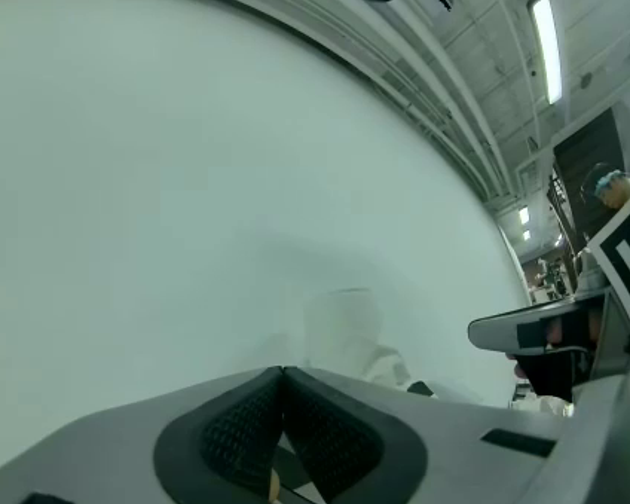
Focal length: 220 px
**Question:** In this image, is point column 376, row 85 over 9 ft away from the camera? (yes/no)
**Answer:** no

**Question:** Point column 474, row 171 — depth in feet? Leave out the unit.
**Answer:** 8.0

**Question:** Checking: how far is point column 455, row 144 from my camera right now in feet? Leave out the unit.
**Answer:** 6.8

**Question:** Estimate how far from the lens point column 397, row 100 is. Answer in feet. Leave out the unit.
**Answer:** 4.9

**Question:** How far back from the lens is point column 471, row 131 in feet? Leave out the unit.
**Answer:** 6.3

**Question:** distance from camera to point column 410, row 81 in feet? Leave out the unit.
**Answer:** 4.8

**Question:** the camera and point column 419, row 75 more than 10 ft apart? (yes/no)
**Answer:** no

